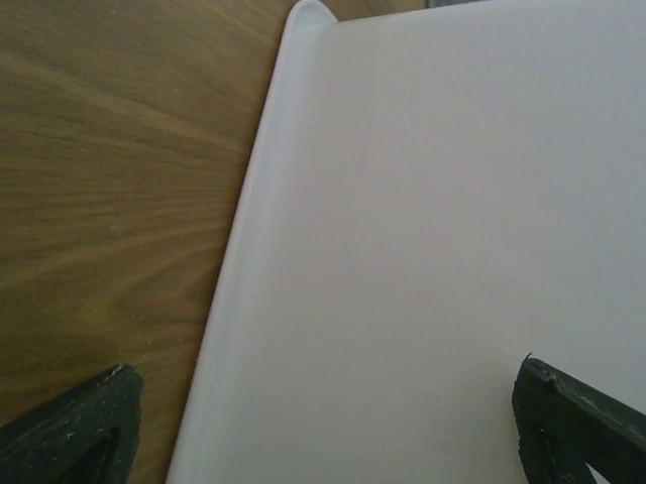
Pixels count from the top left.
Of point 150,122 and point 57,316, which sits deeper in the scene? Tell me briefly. Point 150,122, I'd say.
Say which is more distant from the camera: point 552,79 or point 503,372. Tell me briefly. Point 552,79 is further away.
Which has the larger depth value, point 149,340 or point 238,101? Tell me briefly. point 238,101
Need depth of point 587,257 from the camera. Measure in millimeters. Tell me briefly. Roughly 100 millimeters from the viewpoint.
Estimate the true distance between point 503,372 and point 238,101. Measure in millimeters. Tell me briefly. Estimated: 116 millimeters.
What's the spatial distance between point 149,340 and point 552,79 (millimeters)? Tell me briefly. I get 141 millimeters.
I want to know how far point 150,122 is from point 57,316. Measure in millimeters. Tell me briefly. I get 53 millimeters.
